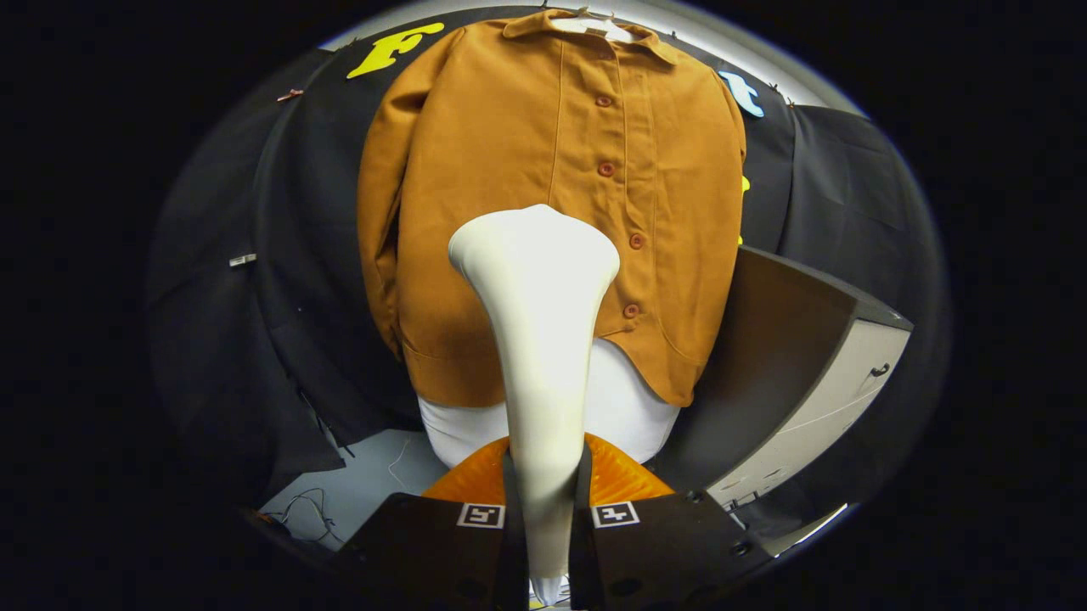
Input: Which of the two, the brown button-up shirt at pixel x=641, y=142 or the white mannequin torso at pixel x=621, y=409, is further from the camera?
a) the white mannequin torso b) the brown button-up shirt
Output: a) the white mannequin torso
